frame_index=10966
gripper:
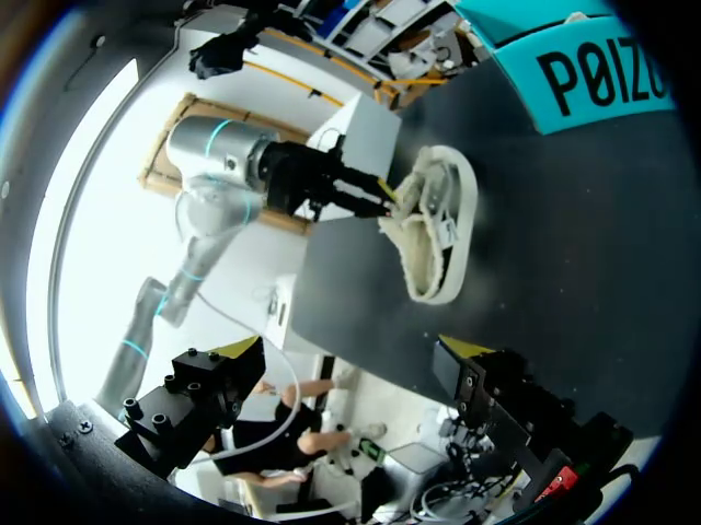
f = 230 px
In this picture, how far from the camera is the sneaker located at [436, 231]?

~270 mm

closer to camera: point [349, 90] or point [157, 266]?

point [157, 266]

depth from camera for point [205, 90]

~1292 mm

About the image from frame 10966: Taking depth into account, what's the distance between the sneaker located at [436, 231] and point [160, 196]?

~1747 mm

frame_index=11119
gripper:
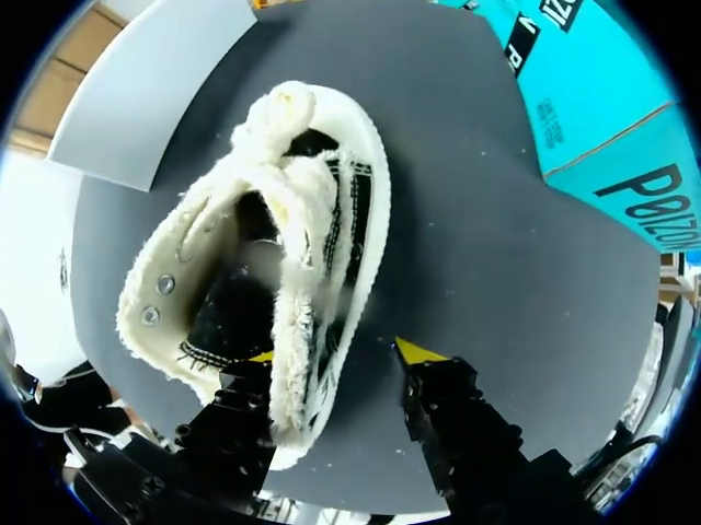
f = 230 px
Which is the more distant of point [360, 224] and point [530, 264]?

point [530, 264]

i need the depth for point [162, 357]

~76 mm

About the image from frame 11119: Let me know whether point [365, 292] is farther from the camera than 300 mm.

no

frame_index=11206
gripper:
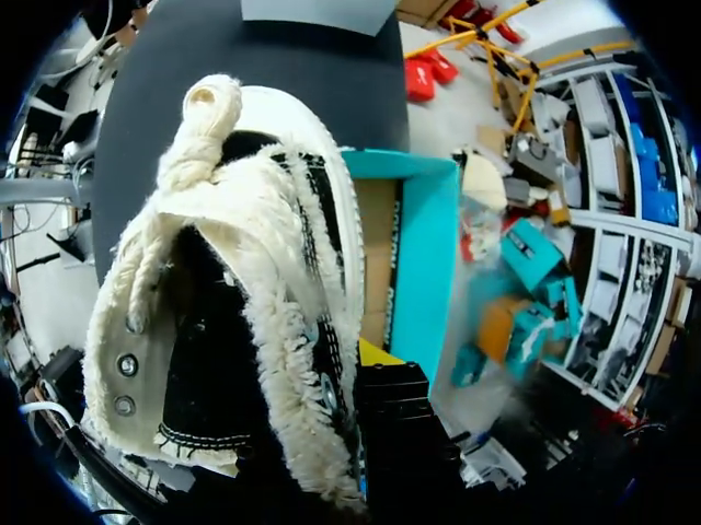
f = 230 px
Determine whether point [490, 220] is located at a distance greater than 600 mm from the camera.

yes

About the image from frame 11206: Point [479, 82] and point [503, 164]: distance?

~806 mm

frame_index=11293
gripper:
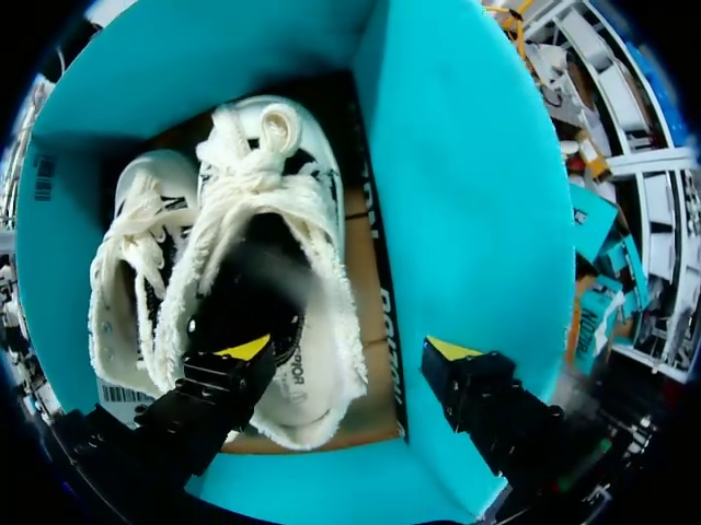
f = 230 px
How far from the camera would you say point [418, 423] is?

~153 mm

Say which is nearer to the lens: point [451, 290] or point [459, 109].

point [459, 109]

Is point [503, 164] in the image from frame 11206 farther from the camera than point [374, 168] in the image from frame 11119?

yes

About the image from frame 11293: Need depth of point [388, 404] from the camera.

~201 mm

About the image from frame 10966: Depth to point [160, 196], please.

~1175 mm

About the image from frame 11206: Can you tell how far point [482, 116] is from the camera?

~1230 mm

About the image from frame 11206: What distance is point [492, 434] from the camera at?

~1936 mm

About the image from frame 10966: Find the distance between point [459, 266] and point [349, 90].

~2298 mm

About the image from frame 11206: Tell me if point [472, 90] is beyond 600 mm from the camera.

yes

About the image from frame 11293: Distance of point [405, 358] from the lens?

~160 mm

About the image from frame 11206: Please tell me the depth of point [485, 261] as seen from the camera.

~1275 mm

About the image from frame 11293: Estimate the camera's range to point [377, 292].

~189 mm

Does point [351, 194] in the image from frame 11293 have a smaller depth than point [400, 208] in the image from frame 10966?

yes

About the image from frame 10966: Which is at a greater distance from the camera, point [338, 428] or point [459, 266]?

point [338, 428]

